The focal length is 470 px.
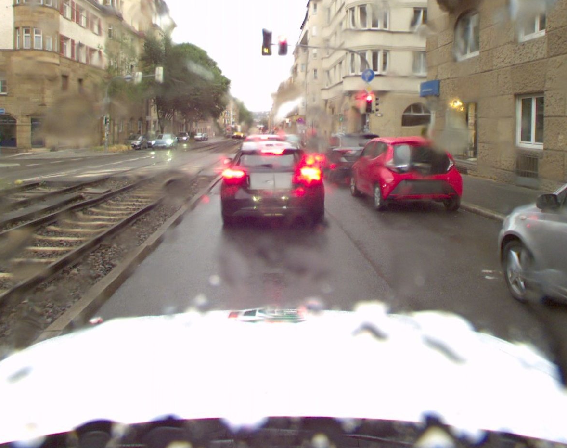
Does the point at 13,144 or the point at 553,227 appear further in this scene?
the point at 13,144

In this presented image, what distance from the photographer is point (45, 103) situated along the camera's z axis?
3286 cm

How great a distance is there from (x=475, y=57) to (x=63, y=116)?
3327 cm

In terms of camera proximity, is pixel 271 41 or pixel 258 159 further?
pixel 271 41

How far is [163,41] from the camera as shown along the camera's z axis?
53910 millimetres

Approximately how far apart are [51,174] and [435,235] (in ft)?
44.8

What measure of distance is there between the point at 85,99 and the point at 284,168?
3864 cm

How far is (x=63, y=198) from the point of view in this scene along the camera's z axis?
34.2ft

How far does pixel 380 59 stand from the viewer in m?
32.7

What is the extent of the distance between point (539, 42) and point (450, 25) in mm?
5758

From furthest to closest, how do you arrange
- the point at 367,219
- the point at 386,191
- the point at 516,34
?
the point at 516,34 > the point at 386,191 > the point at 367,219

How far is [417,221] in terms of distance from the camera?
8.49m

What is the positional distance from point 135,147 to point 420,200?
1499 inches

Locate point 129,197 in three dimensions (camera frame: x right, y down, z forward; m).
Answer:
(-4.05, -0.71, 12.13)

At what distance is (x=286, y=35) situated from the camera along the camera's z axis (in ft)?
67.7

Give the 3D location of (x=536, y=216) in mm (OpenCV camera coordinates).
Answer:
(2172, -89, 4206)

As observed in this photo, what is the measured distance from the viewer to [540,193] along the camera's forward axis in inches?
158

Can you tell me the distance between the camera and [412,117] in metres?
38.7

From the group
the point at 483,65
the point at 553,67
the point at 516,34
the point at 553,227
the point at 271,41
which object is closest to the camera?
the point at 553,227

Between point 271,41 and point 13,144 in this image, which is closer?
point 271,41

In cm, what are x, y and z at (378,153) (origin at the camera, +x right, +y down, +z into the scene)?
(196, -146, 974)

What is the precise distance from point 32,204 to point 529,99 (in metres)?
12.9

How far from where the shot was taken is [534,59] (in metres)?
11.5
